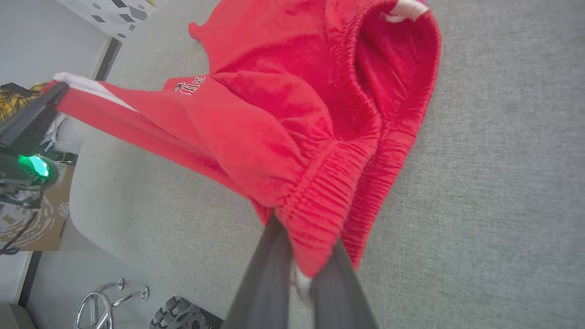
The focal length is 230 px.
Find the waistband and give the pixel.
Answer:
(320, 201)

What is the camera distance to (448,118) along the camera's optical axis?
0.452ft

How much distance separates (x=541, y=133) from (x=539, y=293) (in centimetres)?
8.2

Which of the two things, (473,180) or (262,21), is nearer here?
(473,180)

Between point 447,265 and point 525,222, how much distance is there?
0.045 metres

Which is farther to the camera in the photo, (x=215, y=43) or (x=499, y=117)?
(x=215, y=43)

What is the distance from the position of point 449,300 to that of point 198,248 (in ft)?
0.708

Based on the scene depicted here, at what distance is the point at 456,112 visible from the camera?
0.447 ft

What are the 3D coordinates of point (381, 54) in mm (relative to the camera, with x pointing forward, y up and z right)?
(152, 74, 60)

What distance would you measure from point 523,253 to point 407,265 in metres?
0.057

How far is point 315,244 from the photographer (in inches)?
2.69

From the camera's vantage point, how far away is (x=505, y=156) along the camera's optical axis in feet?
0.395

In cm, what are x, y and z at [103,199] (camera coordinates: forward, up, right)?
(36.1, -6.0, -30.9)

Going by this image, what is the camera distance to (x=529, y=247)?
10.9 centimetres

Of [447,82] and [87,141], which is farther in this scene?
[87,141]

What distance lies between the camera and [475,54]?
13.8 centimetres

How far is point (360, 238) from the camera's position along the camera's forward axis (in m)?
0.132

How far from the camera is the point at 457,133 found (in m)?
0.134
